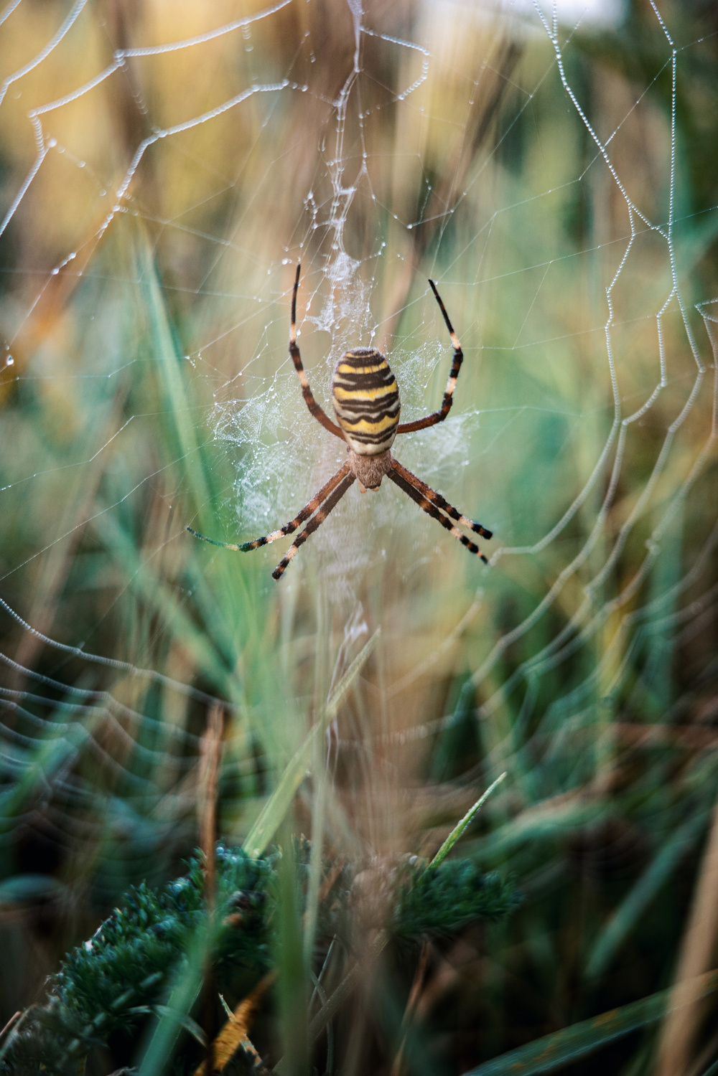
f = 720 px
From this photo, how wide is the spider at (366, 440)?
2.6 centimetres wide.
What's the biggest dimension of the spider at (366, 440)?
It comes to about 4.1 centimetres.
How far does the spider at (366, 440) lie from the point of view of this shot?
The depth is 9.1 centimetres.
